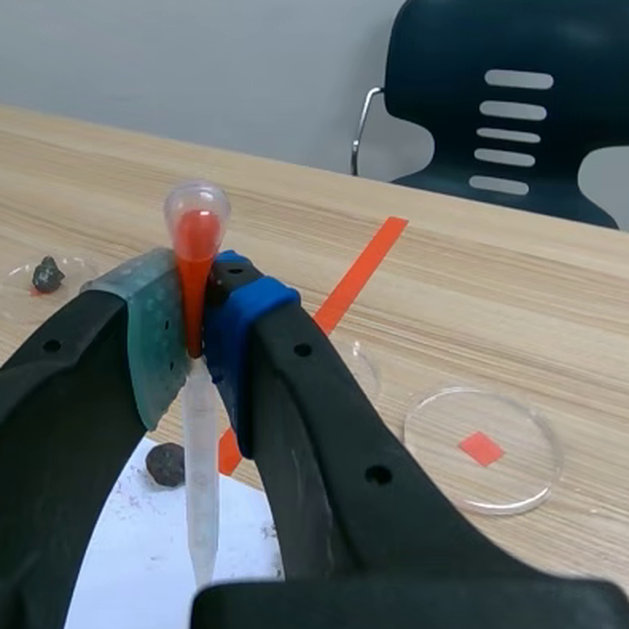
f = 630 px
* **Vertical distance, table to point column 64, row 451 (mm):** 252
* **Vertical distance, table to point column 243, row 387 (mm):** 244
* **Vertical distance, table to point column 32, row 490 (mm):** 253
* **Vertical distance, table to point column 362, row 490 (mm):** 264
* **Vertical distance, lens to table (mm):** 319
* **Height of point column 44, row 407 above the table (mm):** 261
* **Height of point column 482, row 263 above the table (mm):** 0
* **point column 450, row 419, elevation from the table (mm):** 0
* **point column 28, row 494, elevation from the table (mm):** 254
